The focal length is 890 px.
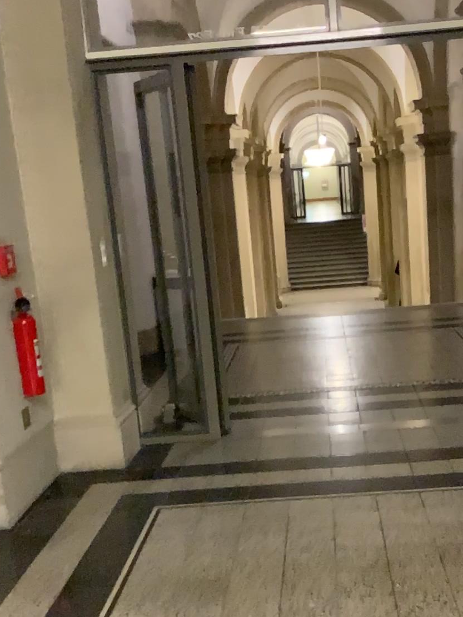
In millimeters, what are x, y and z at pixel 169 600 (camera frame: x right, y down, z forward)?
(-224, 1045, 3153)

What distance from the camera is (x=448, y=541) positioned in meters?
3.41

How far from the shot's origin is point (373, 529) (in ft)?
11.9

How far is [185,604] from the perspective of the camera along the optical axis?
3.11m

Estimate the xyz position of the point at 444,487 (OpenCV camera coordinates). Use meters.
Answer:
(0.98, 0.83, 4.02)

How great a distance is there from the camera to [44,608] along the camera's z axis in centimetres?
320

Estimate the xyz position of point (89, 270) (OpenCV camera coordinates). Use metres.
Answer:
(-0.74, -0.19, 4.76)

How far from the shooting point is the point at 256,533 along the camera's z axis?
3.70 metres

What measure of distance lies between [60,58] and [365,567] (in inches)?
115

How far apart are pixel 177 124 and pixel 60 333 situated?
131cm

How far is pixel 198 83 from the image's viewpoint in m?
5.10

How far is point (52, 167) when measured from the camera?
4662 millimetres

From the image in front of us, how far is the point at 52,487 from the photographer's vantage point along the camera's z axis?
4640 millimetres

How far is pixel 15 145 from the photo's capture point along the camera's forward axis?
456 centimetres
